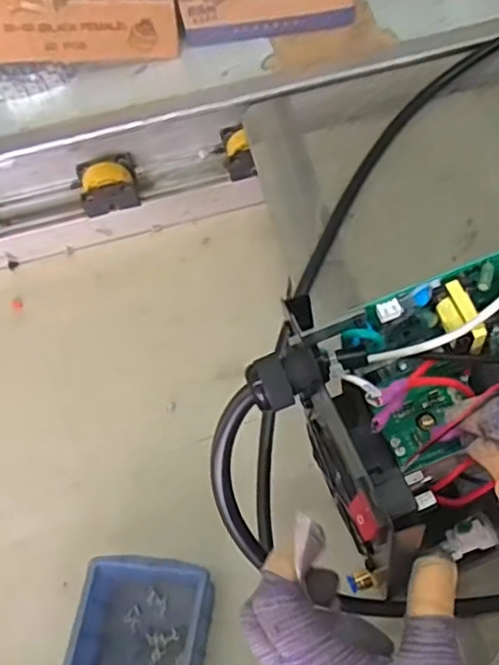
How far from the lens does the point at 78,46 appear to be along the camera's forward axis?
70.7 centimetres

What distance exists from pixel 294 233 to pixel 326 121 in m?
0.124

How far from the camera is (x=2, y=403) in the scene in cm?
63.7

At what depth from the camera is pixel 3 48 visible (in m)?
0.696

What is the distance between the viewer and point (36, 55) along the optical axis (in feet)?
2.310

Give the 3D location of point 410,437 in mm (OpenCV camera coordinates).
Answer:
(83, 54, 318)

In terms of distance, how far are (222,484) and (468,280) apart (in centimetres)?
16.2

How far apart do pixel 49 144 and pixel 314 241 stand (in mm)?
281

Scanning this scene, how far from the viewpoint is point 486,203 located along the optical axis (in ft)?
1.911

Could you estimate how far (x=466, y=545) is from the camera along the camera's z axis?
0.384 m

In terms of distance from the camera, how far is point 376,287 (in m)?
0.550

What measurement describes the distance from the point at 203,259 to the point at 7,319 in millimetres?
197

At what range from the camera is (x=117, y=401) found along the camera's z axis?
2.041 ft

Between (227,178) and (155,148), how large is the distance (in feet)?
0.256

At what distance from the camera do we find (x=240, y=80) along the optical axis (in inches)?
27.34

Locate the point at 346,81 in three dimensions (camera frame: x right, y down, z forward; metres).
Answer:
(0.099, -0.226, 0.670)

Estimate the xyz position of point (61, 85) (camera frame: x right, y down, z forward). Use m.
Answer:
(-0.172, -0.224, 0.726)
